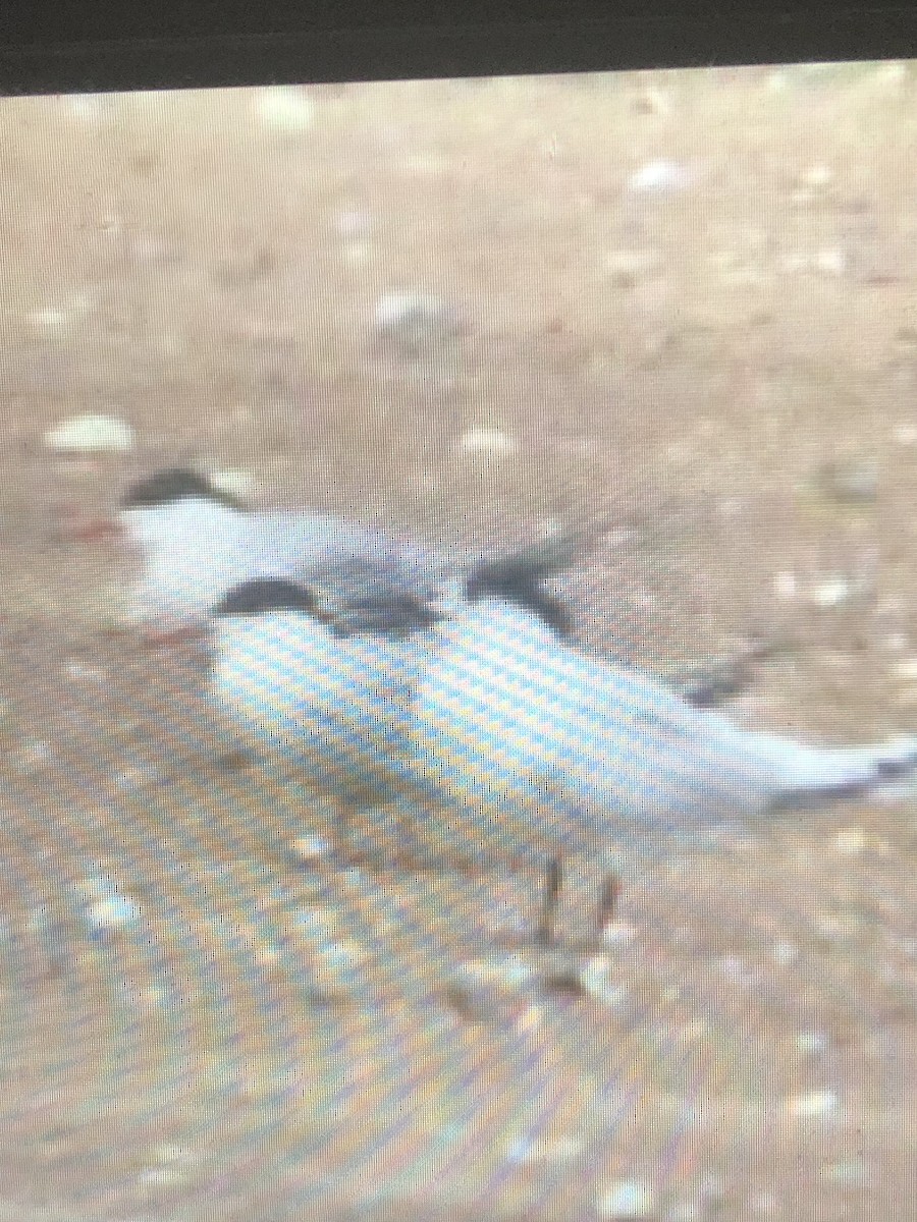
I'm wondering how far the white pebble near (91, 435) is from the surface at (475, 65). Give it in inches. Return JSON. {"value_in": 11.3}
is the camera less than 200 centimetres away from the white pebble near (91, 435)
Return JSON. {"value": true}
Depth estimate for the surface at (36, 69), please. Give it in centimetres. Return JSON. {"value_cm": 96.7}
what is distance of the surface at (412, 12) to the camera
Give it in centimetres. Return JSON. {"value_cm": 93.0}
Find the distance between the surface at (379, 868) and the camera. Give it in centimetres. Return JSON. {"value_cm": 91.7}
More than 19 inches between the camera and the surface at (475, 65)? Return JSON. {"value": true}
